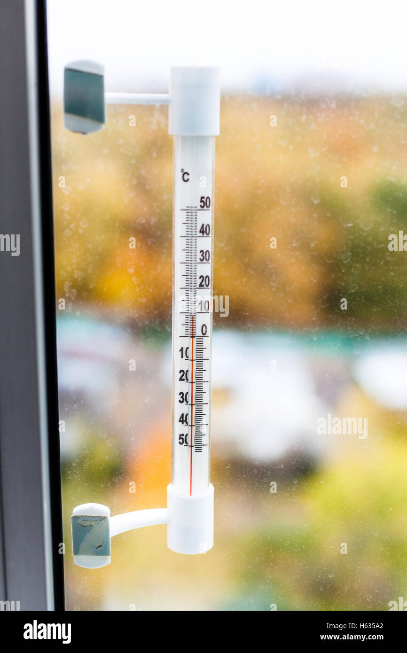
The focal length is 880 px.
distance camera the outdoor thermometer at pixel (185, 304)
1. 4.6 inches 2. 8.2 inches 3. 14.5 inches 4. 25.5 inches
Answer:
3.
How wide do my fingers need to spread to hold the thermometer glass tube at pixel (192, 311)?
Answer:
0.6 inches
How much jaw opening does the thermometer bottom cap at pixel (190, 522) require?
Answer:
0.8 inches
